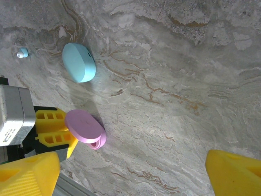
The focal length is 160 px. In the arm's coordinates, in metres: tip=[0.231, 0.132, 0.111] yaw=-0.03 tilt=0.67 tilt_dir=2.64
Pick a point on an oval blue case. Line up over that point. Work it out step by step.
Oval blue case: pixel (78, 62)
Where the gripper would land: (184, 118)
Offset right in the image ≈ -0.137 m
Offset up in the image ≈ 0.066 m
Image right, in the arm's axes = (cos(yaw), sin(yaw)) = (cos(-0.03), sin(-0.03)) = (1.000, -0.030)
Image up, in the arm's axes = (-sin(yaw), cos(yaw)) = (0.030, 1.000)
Move = offset right * image right + offset up * image up = -0.137 * (1.000, -0.030) + 0.066 * (0.030, 1.000) = (-0.135, 0.070) m
Target = tip + move = (0.231, 0.132) + (-0.135, 0.070) = (0.096, 0.202) m
Length of the move = sqrt((-0.135)^2 + 0.070^2) = 0.152 m
Lined up before the move (within 0.02 m)? 0.152 >= 0.02, so no
